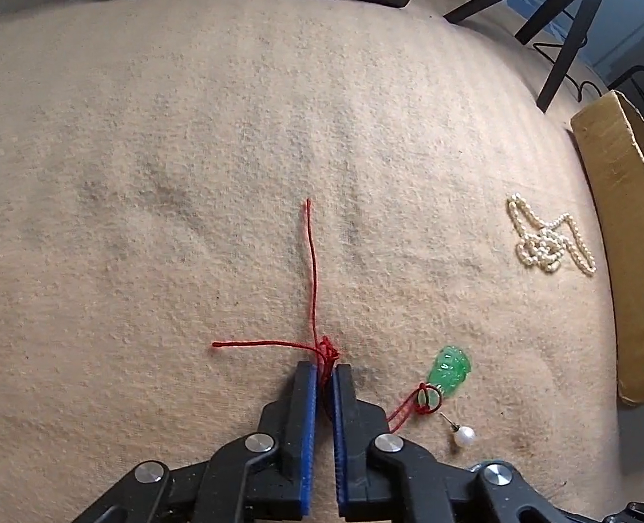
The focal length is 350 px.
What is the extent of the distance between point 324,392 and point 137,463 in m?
0.070

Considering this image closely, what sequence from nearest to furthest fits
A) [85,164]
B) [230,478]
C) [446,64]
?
[230,478], [85,164], [446,64]

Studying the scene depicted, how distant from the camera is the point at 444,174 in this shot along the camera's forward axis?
170mm

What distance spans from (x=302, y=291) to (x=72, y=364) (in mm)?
87

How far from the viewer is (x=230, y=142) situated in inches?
5.47

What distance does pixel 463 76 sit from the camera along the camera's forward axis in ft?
0.709

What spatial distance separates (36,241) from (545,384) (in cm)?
24.1

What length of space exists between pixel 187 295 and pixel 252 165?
5.9 centimetres

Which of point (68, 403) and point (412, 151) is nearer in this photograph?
point (68, 403)

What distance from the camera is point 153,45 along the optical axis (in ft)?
0.479

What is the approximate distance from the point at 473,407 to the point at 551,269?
0.098 metres

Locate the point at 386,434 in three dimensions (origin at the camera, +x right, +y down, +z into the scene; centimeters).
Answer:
(1.6, 4.3, 7.9)

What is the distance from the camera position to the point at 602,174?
0.212 m

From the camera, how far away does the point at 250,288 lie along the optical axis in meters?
0.122

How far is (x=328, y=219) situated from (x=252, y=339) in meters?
0.056

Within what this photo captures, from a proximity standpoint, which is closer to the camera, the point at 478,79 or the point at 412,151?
the point at 412,151

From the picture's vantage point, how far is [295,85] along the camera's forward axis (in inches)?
6.34

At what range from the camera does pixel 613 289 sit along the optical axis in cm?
19.3

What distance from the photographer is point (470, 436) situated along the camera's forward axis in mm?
123

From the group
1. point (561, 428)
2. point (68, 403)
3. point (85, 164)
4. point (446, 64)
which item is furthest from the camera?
point (446, 64)

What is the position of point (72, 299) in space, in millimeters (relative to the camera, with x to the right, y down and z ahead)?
(-87, 12, 100)

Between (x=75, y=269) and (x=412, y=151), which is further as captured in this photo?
(x=412, y=151)

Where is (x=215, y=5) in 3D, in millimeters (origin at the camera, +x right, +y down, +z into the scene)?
(-65, -161, 170)
